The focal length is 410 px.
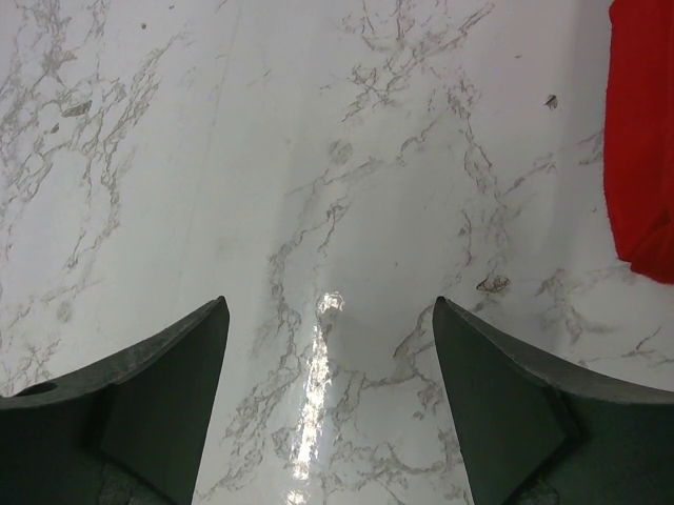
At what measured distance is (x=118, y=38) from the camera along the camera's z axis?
0.271 metres

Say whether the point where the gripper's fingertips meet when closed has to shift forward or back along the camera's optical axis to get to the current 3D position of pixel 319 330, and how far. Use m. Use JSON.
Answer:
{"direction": "forward", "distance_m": 0.045}

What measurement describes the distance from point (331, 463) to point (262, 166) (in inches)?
5.87

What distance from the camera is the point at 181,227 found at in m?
0.230

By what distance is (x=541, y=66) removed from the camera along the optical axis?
179mm

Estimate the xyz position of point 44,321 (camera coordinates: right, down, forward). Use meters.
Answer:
(-0.181, 0.042, 0.254)

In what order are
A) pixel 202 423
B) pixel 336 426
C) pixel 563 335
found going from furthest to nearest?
pixel 336 426, pixel 563 335, pixel 202 423

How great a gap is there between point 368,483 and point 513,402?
0.385ft

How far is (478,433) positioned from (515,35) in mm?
172

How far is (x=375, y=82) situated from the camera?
20.5 cm

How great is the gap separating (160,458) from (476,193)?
153 millimetres

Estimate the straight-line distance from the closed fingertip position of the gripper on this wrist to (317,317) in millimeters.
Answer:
48

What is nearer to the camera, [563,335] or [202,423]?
[202,423]

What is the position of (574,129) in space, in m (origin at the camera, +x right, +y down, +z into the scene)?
(0.101, -0.052, 0.171)

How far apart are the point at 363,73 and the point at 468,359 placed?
155 mm

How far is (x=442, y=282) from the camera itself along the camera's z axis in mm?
179

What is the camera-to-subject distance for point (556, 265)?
166 mm

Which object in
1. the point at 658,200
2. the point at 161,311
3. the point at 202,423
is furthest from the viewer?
the point at 161,311

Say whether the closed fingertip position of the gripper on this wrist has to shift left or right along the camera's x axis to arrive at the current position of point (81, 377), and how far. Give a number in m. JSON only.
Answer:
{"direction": "left", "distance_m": 0.049}

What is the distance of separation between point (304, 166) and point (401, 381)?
11.4 centimetres

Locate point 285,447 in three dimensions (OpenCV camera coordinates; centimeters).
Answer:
(-2.3, 9.1, 19.1)

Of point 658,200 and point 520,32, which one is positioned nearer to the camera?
point 658,200

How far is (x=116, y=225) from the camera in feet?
0.808

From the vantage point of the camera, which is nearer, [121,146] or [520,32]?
[520,32]

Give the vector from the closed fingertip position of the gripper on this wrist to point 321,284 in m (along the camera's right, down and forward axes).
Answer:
(-0.004, -0.006, 0.048)

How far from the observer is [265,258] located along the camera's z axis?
0.688 feet

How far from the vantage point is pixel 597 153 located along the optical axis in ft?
0.548
